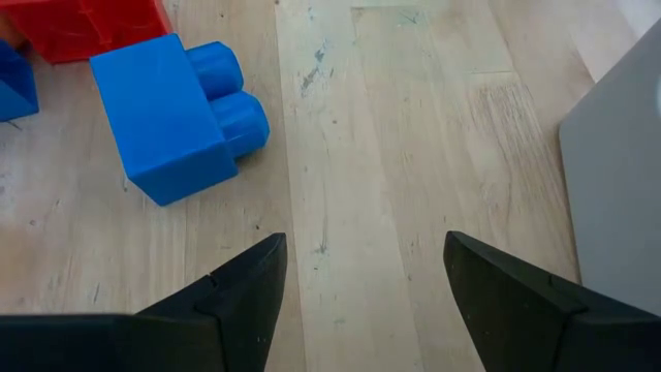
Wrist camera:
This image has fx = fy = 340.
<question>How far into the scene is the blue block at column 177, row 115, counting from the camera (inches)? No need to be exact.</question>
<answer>5</answer>
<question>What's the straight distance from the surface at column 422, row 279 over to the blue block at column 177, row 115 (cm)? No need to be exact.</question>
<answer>12</answer>
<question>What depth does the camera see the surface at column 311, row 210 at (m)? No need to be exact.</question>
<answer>0.15</answer>
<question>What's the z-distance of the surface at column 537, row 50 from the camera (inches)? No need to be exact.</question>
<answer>8</answer>
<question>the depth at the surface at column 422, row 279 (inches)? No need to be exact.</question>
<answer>6</answer>
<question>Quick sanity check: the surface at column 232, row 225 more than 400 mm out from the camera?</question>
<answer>no</answer>
